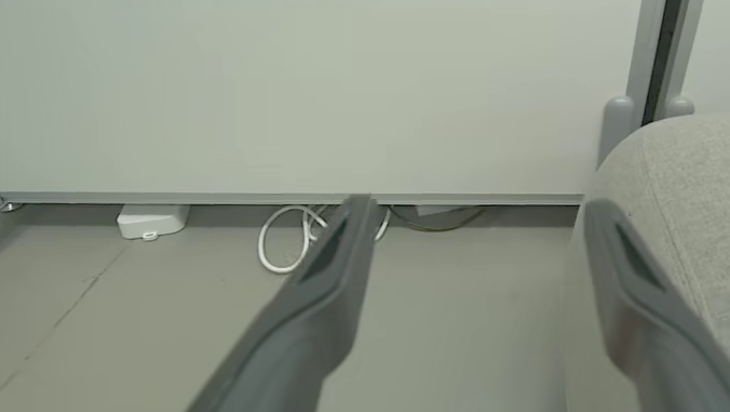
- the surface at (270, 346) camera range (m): 0.077
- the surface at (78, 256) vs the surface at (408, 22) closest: surface at (408, 22)
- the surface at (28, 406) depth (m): 0.690
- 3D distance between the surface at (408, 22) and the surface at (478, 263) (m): 0.357
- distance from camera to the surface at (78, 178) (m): 0.895
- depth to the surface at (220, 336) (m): 0.732
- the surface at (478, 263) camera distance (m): 0.774
